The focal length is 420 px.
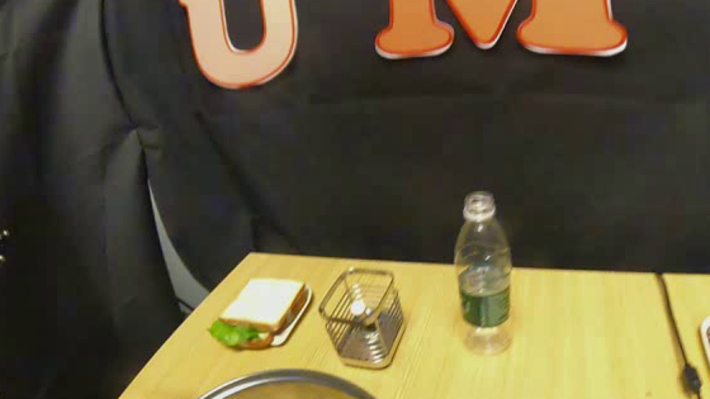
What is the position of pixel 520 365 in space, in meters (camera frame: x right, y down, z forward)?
(0.175, 0.206, 0.383)

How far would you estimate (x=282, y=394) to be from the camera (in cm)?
35.6

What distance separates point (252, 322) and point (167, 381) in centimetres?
16.9

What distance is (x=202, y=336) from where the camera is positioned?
55.8 cm

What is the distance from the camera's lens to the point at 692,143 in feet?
1.461

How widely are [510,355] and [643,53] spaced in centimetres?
49.0

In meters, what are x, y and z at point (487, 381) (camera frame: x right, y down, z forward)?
(0.133, 0.219, 0.373)

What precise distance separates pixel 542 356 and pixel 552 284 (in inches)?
5.87

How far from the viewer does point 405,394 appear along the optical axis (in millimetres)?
384

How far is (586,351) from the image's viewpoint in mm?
371

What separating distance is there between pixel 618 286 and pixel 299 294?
1.468ft

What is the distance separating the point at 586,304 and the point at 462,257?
0.738ft

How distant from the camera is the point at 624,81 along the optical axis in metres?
0.453

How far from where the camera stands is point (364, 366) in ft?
1.409

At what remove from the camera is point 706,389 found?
25.1 cm

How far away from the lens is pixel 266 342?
0.490 metres

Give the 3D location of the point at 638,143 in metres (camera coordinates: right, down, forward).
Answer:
(0.400, -0.109, 0.483)

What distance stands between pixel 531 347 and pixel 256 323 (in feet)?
1.131
